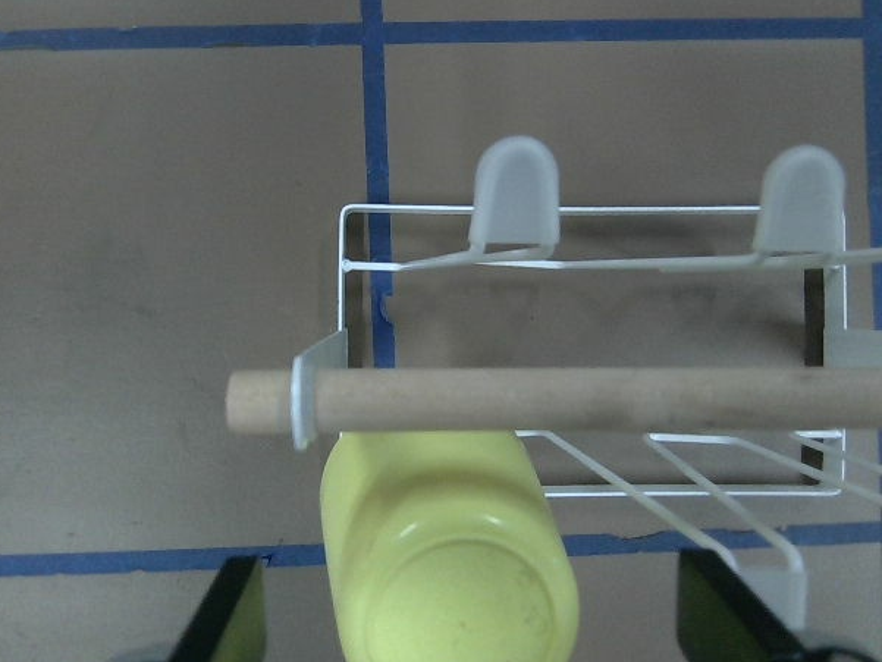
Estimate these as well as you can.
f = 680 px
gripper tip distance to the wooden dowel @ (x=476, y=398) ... 5 centimetres.
